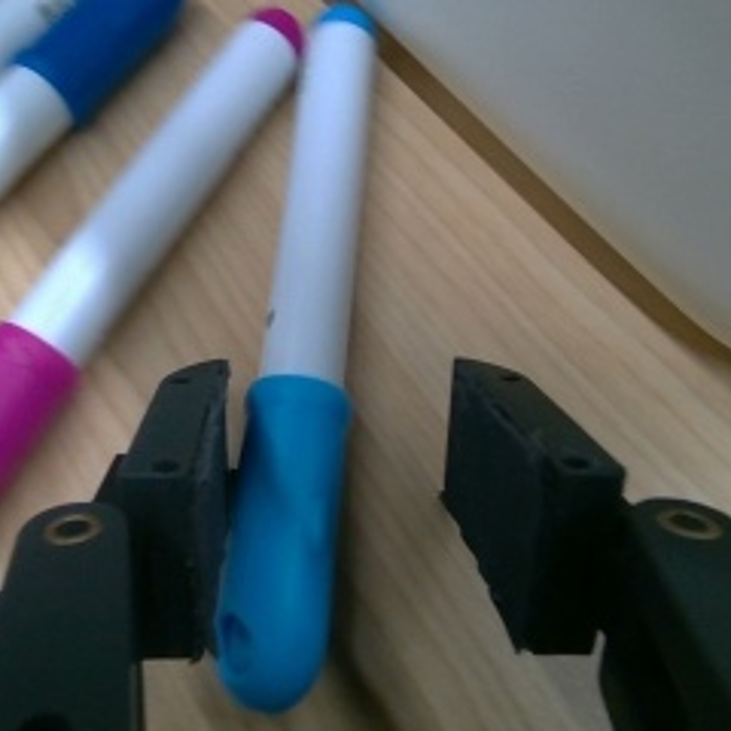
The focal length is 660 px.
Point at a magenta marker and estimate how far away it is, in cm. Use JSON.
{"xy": [95, 306], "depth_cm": 11.1}
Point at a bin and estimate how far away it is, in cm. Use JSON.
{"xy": [705, 150], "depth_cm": 10.0}
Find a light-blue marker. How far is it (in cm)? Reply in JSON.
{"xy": [309, 306], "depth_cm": 11.3}
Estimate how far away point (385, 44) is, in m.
0.15
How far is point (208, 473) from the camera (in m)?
0.07
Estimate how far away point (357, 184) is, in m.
0.13
